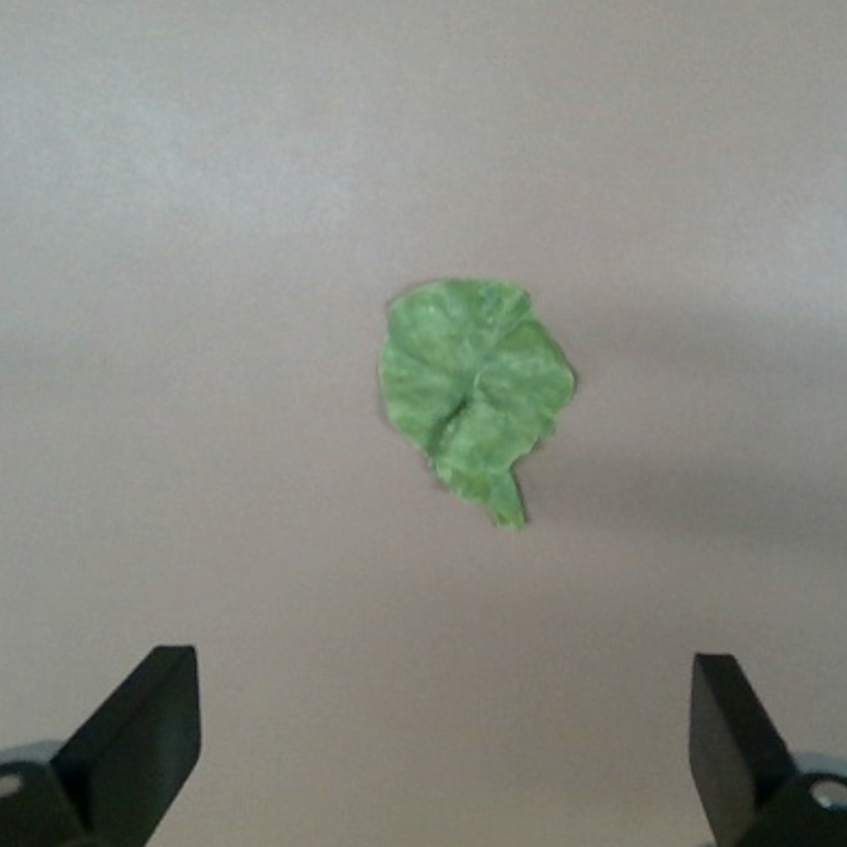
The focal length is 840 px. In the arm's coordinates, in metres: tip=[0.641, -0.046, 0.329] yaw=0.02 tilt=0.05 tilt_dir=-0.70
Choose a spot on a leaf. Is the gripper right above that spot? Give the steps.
Leaf: at (476, 379)
Spot straight below the gripper: (460, 417)
Offset right in the picture ~ 0.009 m
Offset up in the picture ~ 0.022 m
Picture right, in the arm's axes = (cos(yaw), sin(yaw)) = (cos(0.02), sin(0.02)) = (1.000, 0.020)
Picture up, in the arm's axes = (-sin(yaw), cos(yaw)) = (-0.020, 1.000)
Move = offset right * picture right + offset up * picture up = 0.009 * (1.000, 0.020) + 0.022 * (-0.020, 1.000) = (0.009, 0.022) m
Goal = tip + move = (0.641, -0.046) + (0.009, 0.022) = (0.650, -0.024) m
Distance to move = sqrt(0.009**2 + 0.022**2) = 0.024 m
Lined up (within 0.02 m)? 0.024 >= 0.02, so no
